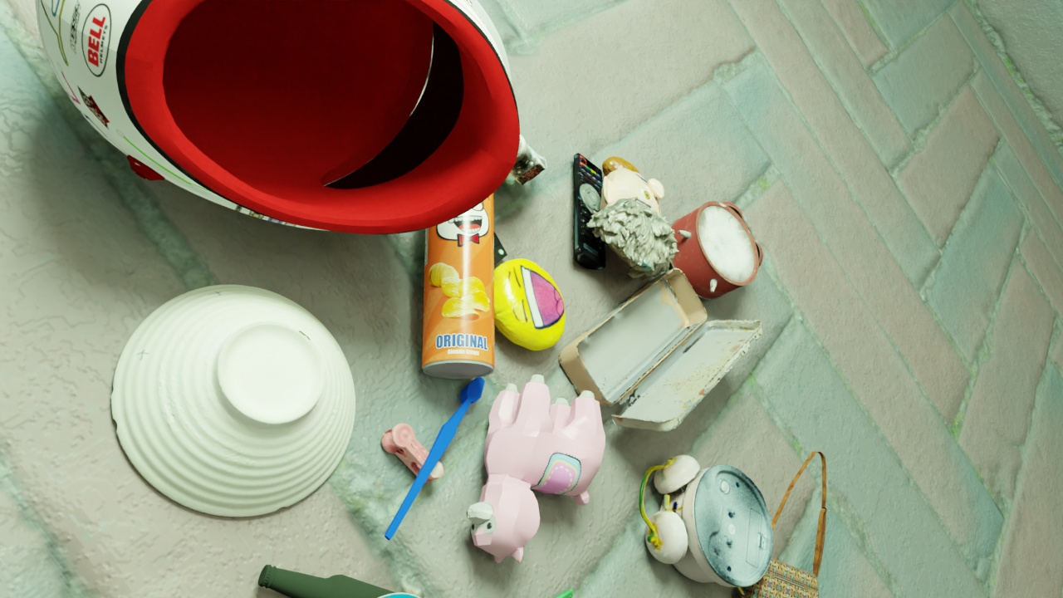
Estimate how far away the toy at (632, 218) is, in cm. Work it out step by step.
Edge pixels: (632, 166), (632, 276)
True size across the line of sight: about 12.3 cm
Apparent size = 276 - 166 = 110 px
Focal length: about 760 px
Distance = focal length * true size / apparent size = 760 * 12.3 / 110 = 85.0 cm
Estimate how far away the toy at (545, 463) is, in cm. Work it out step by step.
Edge pixels: (540, 374), (497, 562)
True size across the line of sight: about 16.8 cm
Apparent size = sqrt((540 - 497)^2 + (562 - 374)^2) = 193 px
Distance = focal length * true size / apparent size = 760 * 16.8 / 193 = 66.2 cm
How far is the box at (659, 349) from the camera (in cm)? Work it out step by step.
Edge pixels: (684, 274), (576, 390)
True size across the line of sight: about 16.6 cm
Apparent size = sqrt((684 - 576)^2 + (390 - 274)^2) = 158 px
Distance = focal length * true size / apparent size = 760 * 16.6 / 158 = 79.8 cm
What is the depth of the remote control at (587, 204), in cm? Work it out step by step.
Edge pixels: (588, 159), (590, 269)
True size across the line of sight: about 12.3 cm
Apparent size = sqrt((590 - 588)^2 + (269 - 159)^2) = 110 px
Distance = focal length * true size / apparent size = 760 * 12.3 / 110 = 85.0 cm
